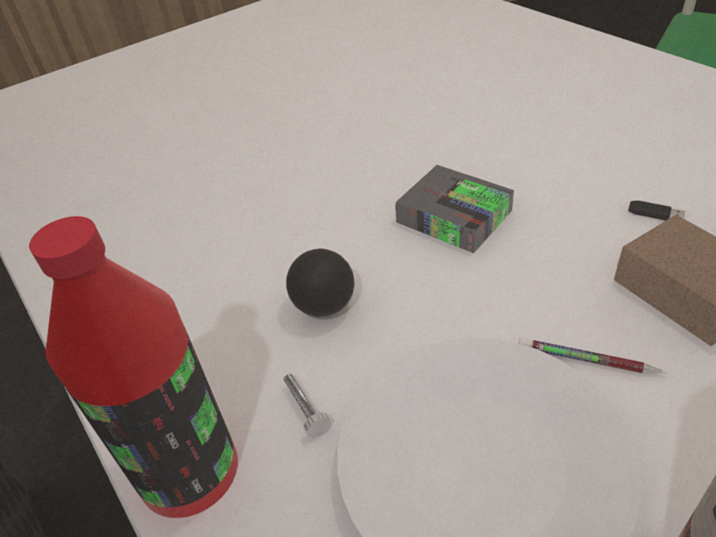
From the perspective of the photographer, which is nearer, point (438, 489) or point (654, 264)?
point (438, 489)

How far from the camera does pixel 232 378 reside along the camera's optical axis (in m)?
0.486

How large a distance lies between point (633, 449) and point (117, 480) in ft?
1.127

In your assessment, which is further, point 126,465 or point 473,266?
point 473,266

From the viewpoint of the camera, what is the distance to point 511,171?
0.653 m

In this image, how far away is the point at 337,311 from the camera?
50.8cm

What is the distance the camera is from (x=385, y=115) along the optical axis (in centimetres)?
76.1

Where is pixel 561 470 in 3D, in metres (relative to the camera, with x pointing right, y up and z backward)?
(0.131, -0.131, -0.402)

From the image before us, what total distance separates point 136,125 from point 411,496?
60.9cm

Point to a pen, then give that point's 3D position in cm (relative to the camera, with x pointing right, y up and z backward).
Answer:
(591, 356), at (17.3, -6.6, -46.2)

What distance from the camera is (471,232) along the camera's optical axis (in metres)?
0.551

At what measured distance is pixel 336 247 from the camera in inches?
23.22

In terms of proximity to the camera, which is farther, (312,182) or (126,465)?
(312,182)

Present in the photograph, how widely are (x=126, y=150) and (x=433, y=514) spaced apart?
577mm

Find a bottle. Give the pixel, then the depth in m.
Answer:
(133, 373), 0.310 m

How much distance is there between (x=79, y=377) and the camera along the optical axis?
30.6 cm

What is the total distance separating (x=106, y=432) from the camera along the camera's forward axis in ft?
1.118

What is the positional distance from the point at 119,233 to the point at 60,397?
1098 millimetres

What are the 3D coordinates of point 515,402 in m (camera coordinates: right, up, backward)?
(0.112, -0.095, -0.442)
